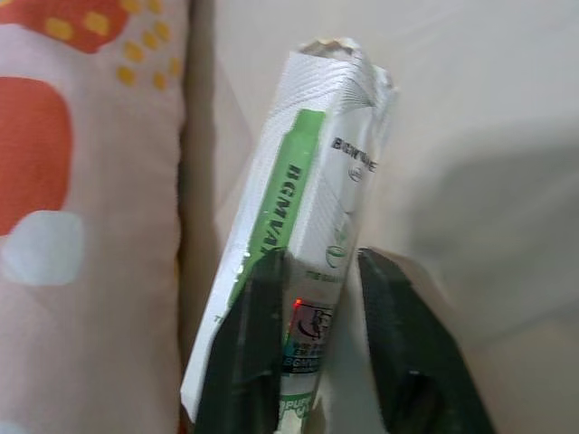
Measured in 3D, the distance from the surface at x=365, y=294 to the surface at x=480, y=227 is 3.8cm.
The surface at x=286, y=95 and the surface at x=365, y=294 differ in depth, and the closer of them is the surface at x=365, y=294.
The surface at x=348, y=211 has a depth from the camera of 12.2cm.
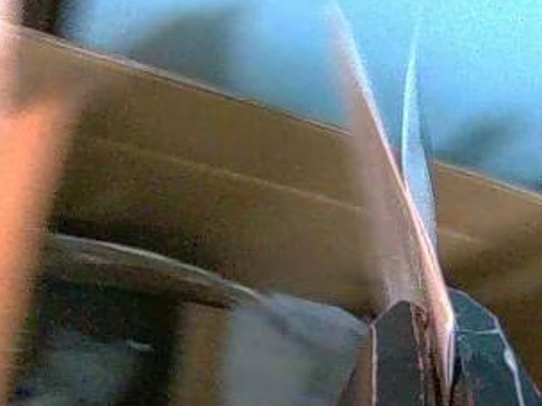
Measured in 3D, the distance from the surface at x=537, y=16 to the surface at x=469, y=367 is 36.1cm.
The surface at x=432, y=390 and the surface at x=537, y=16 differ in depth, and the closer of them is the surface at x=432, y=390.
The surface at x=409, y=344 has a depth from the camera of 8.4cm.
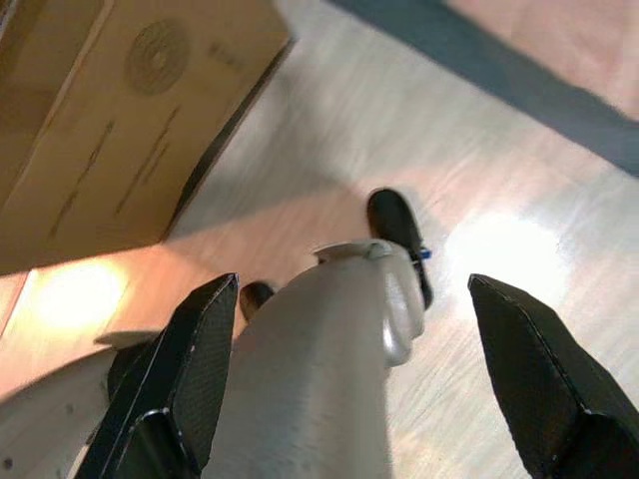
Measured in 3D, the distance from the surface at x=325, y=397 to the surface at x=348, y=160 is 50.8cm.
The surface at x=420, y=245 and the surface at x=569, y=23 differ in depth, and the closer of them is the surface at x=569, y=23.
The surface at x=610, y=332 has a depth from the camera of 56.7cm.
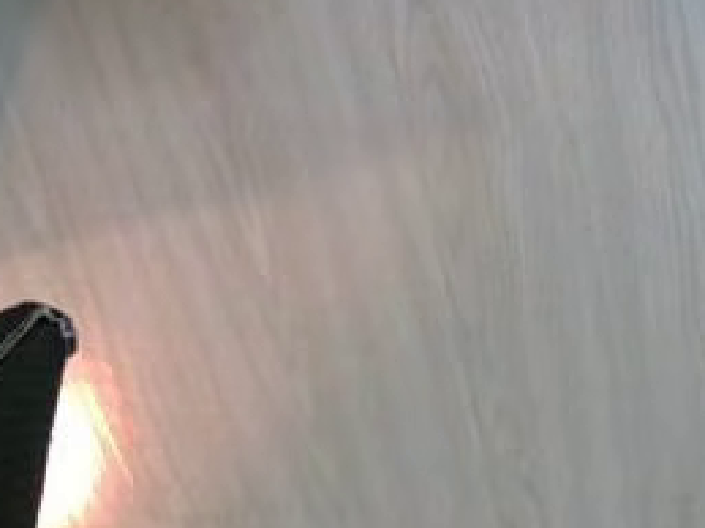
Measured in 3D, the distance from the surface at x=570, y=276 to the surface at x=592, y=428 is 12.4cm.
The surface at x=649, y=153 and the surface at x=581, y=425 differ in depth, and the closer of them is the surface at x=649, y=153.
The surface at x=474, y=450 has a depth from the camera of 78.0cm.
